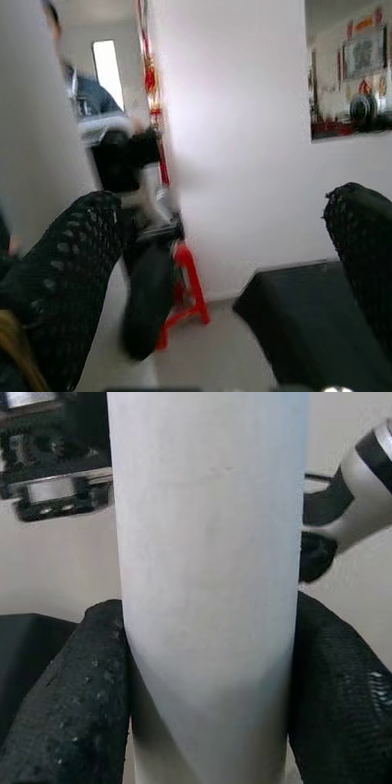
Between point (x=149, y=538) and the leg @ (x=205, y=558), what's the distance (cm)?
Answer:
Approx. 1.0 centimetres
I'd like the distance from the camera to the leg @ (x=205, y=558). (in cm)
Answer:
Approx. 6.3 centimetres
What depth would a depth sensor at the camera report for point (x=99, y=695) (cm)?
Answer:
Approx. 6.1 centimetres
